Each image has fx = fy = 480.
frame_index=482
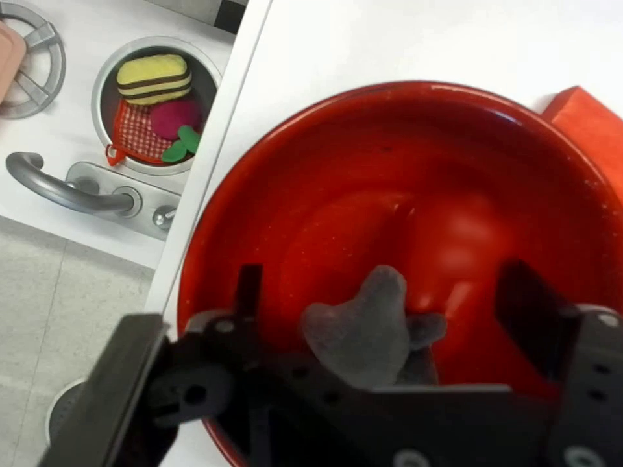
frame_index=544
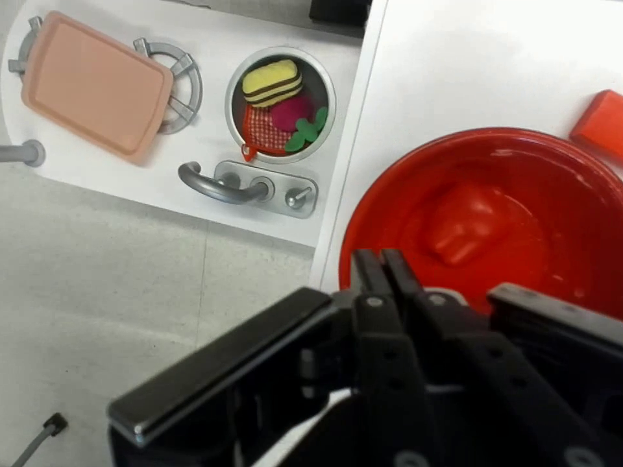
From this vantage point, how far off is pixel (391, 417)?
Its depth is about 8 cm.

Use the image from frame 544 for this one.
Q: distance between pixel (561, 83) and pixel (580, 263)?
It's about 11 cm.

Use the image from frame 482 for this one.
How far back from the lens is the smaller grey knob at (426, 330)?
It's roughly 18 cm from the lens.

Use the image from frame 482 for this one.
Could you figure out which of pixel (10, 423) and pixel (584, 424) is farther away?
The farther one is pixel (10, 423).

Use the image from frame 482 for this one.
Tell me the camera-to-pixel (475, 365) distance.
It's about 20 cm away.

